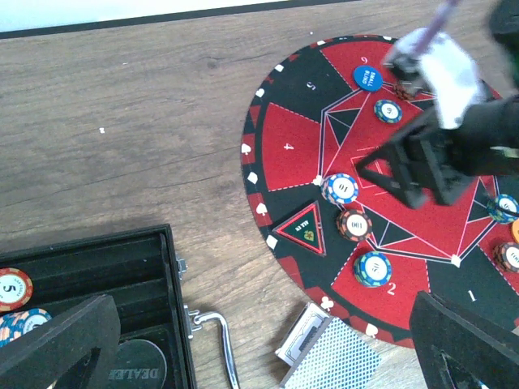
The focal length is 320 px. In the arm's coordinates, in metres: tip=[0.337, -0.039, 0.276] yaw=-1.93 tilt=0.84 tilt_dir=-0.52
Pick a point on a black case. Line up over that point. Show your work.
Black case: pixel (132, 267)
Going straight down, the gripper lands at: (222, 323)
Error right in the image ~ -0.097 m
Error up in the image ~ 0.056 m
Image right, in the arm's axes = (cos(yaw), sin(yaw)) = (cos(-1.93), sin(-1.93)) = (-0.352, -0.936)
Image up, in the arm's axes = (-sin(yaw), cos(yaw)) = (0.936, -0.352)
Move = error right * image right + error up * image up = -0.097 * (-0.352, -0.936) + 0.056 * (0.936, -0.352) = (0.087, 0.071) m
Target = tip + move = (0.337, -0.039) + (0.087, 0.071) = (0.424, 0.032) m
Length of the move = sqrt(0.087**2 + 0.071**2) = 0.112 m
Lined up already (within 0.02 m)? 0.112 >= 0.02, so no
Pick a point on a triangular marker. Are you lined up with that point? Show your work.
Triangular marker: pixel (302, 228)
Going straight down, the gripper lands at: (222, 323)
Error right in the image ~ 0.093 m
Error up in the image ~ 0.106 m
Image right, in the arm's axes = (cos(yaw), sin(yaw)) = (cos(-1.93), sin(-1.93)) = (-0.352, -0.936)
Image up, in the arm's axes = (-sin(yaw), cos(yaw)) = (0.936, -0.352)
Move = error right * image right + error up * image up = 0.093 * (-0.352, -0.936) + 0.106 * (0.936, -0.352) = (0.066, -0.124) m
Target = tip + move = (0.337, -0.039) + (0.066, -0.124) = (0.403, -0.163) m
Length of the move = sqrt(0.066**2 + (-0.124)**2) = 0.140 m
Lined up (within 0.02 m)? 0.140 >= 0.02, so no
